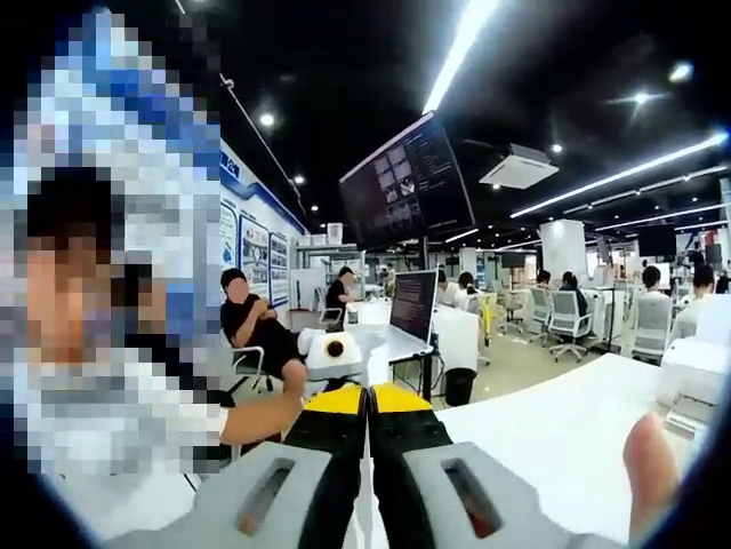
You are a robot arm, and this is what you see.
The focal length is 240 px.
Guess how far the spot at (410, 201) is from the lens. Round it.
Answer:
0.7 m
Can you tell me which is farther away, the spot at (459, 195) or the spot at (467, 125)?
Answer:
the spot at (467, 125)
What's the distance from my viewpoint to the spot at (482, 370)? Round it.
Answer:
2.6 m
